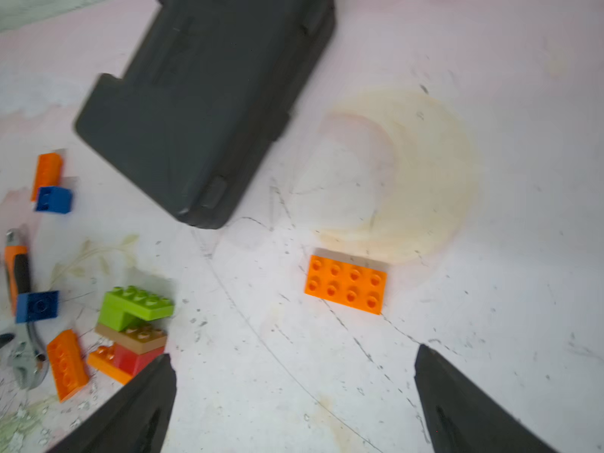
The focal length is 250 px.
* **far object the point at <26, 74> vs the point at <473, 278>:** point at <26, 74>
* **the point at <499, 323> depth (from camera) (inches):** 7.4
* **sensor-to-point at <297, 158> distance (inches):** 9.7
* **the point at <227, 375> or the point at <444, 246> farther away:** point at <227, 375>
